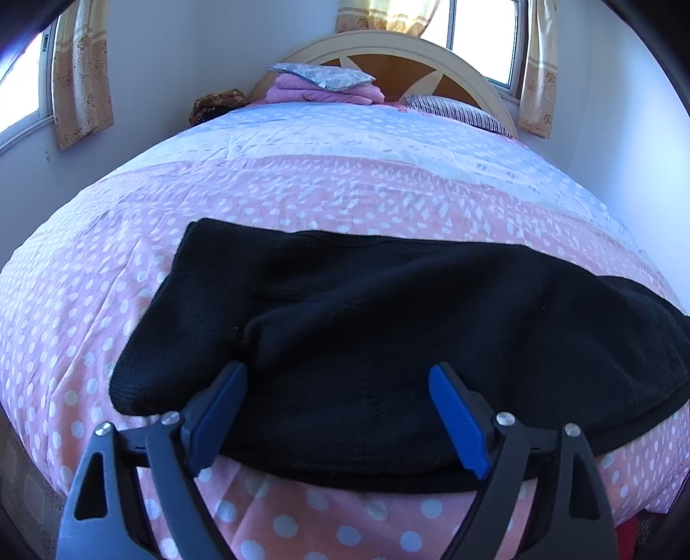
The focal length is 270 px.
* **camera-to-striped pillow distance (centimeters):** 106
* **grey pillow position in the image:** column 324, row 86
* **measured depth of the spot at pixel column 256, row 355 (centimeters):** 11
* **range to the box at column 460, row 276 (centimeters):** No box in view.
